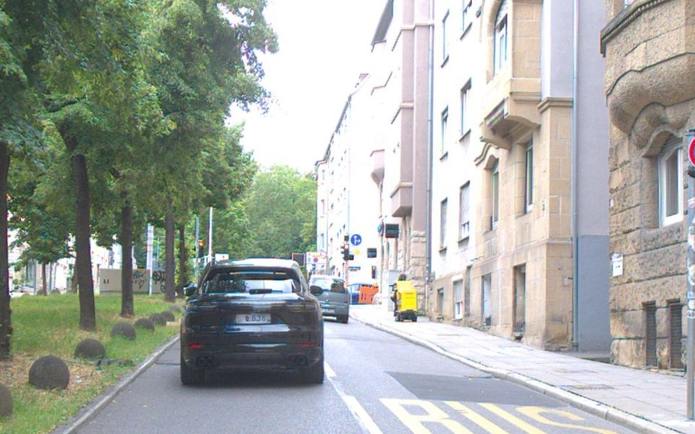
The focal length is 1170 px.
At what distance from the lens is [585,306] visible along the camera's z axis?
26497 mm

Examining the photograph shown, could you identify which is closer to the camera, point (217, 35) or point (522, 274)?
point (217, 35)

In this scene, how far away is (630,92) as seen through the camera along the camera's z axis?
1936cm

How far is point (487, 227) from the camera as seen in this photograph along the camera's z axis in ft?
113

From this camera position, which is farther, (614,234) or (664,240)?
(614,234)

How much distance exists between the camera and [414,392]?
1524 cm

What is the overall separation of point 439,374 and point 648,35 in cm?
601

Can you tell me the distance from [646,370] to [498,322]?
12668 millimetres

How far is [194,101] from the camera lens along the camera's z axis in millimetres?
22301

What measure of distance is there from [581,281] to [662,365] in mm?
7391

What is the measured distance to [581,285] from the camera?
1045 inches

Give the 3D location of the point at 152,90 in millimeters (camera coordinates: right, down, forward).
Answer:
(-3067, -1891, 18358)

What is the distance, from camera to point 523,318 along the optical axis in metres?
29.8

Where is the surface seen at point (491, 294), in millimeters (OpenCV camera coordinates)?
(4144, 2149, 33954)

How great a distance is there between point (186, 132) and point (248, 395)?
352 inches

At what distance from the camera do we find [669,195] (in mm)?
19891

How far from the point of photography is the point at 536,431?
11935 millimetres

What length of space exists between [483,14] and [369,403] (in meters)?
19.4

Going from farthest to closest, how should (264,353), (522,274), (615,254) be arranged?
(522,274) → (615,254) → (264,353)

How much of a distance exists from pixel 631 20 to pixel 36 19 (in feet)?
31.1

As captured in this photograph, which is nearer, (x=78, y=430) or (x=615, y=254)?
(x=78, y=430)

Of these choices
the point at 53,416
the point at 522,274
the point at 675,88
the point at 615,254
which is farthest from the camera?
the point at 522,274

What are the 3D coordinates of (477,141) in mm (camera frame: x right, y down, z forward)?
(3916, -2168, 35851)
